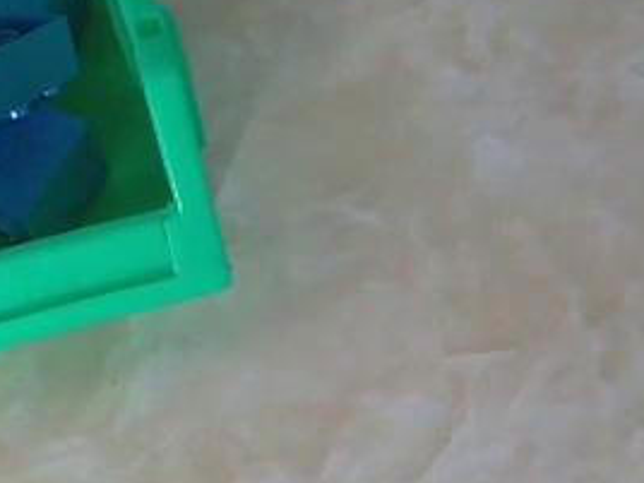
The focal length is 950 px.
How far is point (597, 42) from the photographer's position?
1.124ft

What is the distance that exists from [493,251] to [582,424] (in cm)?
6.1

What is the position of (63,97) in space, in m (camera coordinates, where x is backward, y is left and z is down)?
(-0.338, 0.093, -0.052)

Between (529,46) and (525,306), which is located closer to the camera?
(525,306)

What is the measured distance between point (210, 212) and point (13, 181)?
0.222ft

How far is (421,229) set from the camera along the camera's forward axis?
0.314 meters

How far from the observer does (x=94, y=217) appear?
316mm

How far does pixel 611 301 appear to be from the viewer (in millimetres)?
301

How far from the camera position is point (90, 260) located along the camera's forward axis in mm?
267

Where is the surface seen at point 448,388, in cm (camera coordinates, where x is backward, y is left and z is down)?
(-29.1, -3.8, 4.5)

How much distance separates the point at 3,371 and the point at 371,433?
0.393ft

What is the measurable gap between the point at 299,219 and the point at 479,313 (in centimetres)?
6.7

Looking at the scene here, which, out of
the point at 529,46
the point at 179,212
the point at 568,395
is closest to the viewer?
the point at 179,212

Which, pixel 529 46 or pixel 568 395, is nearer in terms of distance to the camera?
pixel 568 395

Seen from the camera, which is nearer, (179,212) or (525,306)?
(179,212)

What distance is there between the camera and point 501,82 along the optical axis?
337 millimetres

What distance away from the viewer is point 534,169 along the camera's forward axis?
12.67 inches

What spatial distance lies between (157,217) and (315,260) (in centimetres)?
6.4

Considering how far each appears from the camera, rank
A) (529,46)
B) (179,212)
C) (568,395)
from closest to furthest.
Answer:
(179,212) → (568,395) → (529,46)

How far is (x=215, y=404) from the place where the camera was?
0.291 metres

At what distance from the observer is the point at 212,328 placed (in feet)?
0.992

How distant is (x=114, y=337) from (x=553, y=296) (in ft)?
0.462

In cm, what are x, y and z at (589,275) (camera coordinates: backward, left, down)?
(-30.5, -8.4, 1.1)
